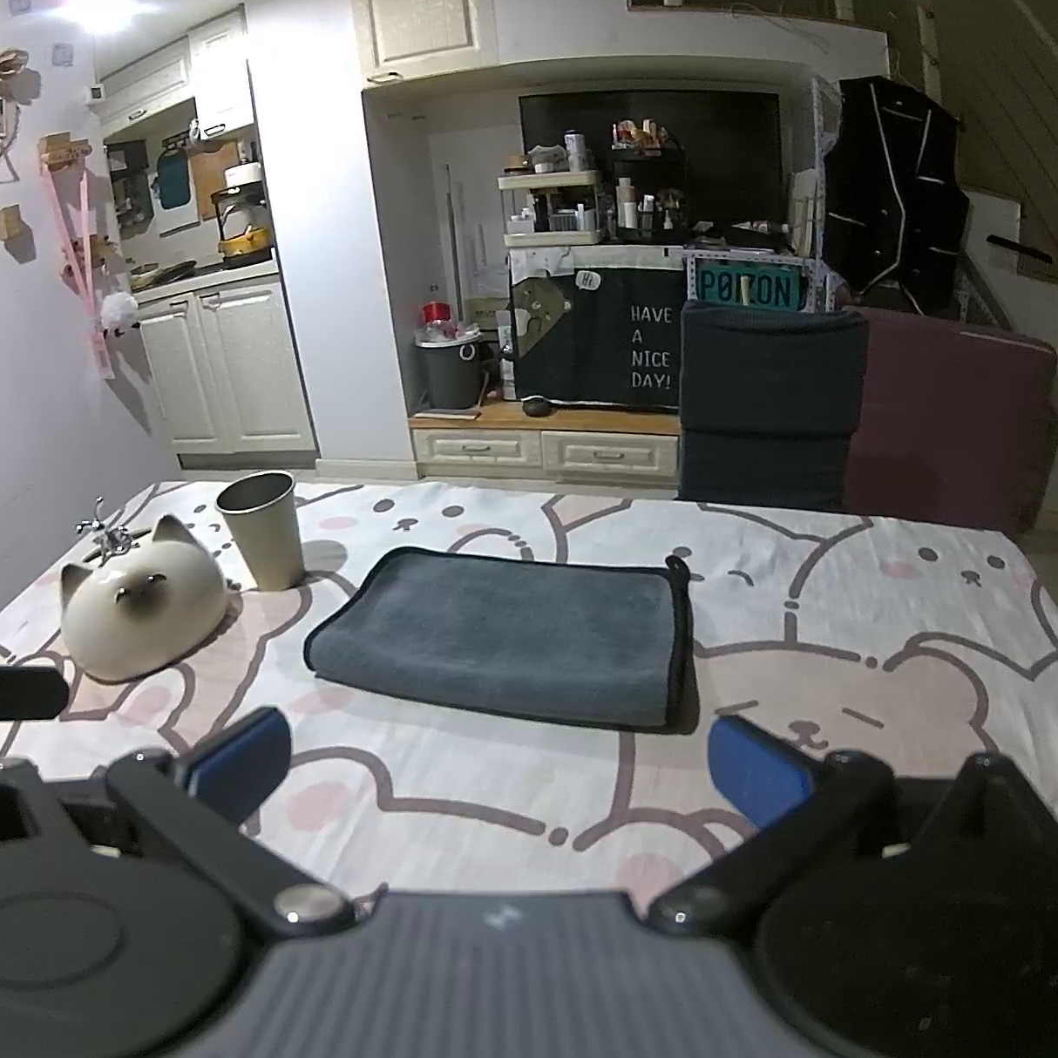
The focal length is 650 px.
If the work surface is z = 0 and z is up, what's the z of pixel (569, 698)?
About 1.8 cm

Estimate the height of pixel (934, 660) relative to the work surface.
About 0.0 cm

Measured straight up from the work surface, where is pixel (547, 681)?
About 2.2 cm

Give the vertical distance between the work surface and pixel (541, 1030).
About 31.4 cm

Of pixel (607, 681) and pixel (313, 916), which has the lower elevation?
Pixel (607, 681)

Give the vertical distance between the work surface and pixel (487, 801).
About 0.0 cm

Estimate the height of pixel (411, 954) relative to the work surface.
About 31.1 cm

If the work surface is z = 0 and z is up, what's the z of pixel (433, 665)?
About 2.2 cm

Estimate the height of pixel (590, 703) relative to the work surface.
About 1.7 cm

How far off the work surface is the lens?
About 36.7 cm

